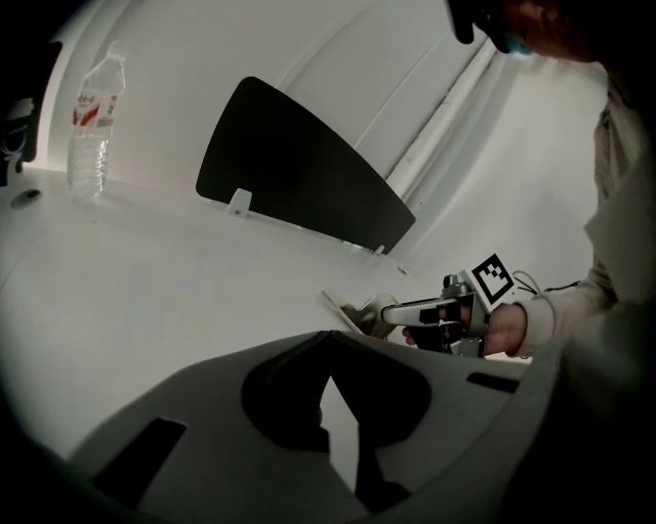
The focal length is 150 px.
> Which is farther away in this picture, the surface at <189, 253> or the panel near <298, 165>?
the panel near <298, 165>
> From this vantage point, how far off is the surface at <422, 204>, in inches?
approx. 28.9 in
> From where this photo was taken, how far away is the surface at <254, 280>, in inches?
approx. 8.8 in
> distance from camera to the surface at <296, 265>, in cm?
approx. 31.5 cm
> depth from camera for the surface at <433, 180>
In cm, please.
approx. 67.2 cm
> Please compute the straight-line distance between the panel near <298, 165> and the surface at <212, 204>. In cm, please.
approx. 21.0 cm
